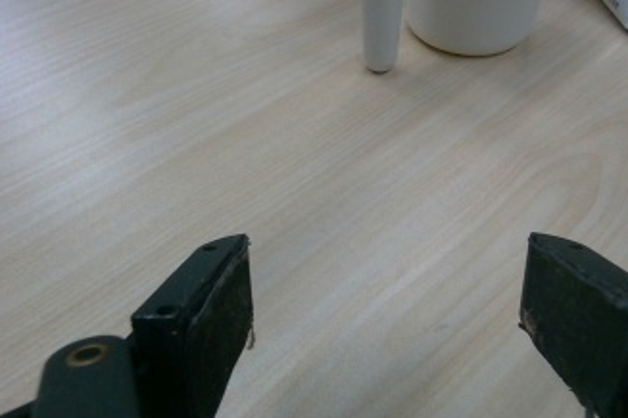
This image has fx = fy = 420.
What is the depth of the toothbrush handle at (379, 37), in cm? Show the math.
Physical size ≈ 1.6 cm
Edges: (363, 37), (398, 37)
Size in pixels = 398 - 363 = 35 px
Distance from the camera = focal length × physical size / size in pixels = 420 × 1.6 / 35 = 19.2 cm
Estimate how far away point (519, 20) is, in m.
0.209
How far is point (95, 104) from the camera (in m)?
0.202
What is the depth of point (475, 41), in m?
0.213
